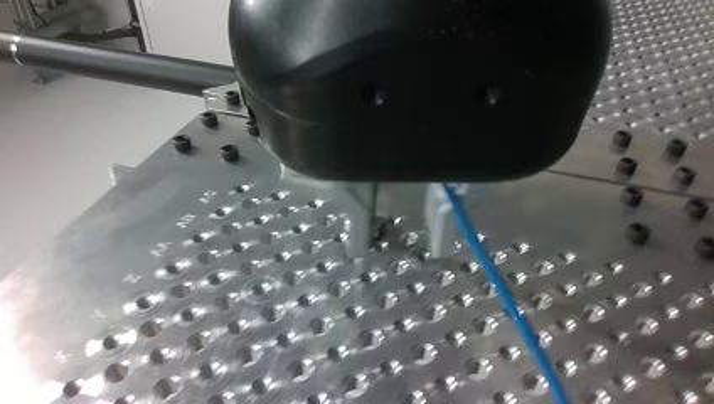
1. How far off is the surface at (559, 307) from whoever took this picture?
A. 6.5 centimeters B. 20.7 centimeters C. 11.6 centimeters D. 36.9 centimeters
B.
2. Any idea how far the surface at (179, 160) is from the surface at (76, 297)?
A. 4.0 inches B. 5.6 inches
A.
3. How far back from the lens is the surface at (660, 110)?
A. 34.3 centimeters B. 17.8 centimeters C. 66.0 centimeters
A.
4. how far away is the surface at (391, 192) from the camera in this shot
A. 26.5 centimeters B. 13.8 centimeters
A.
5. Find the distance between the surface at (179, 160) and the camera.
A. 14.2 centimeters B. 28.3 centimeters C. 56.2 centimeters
B.
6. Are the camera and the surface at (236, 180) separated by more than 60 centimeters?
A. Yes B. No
B.
